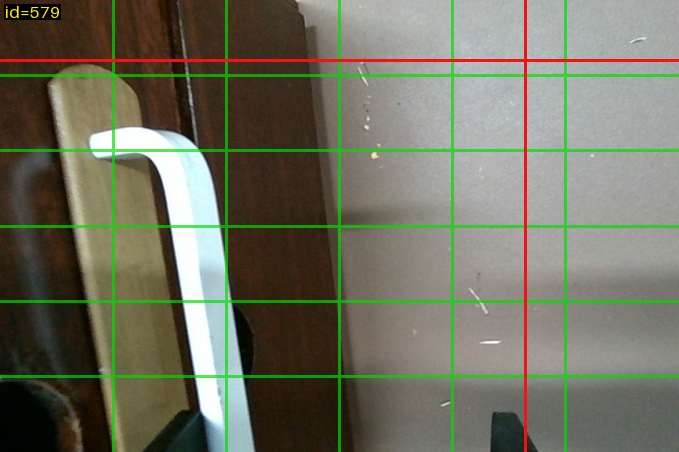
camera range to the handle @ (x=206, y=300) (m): 0.138
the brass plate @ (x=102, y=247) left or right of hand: left
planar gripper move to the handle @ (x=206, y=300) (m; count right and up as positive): (-0.040, 0.047)
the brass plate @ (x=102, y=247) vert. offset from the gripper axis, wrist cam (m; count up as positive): 0.062
